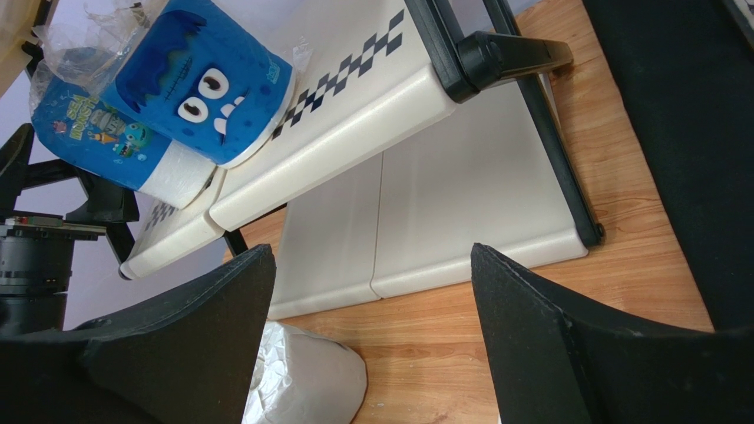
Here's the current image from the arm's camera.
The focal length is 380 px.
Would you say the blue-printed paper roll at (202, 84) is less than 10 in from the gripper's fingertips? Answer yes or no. yes
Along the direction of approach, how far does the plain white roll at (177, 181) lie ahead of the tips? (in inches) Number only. 6.2
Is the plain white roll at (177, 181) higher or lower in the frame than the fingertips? higher
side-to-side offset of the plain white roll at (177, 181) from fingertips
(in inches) left: 7.0
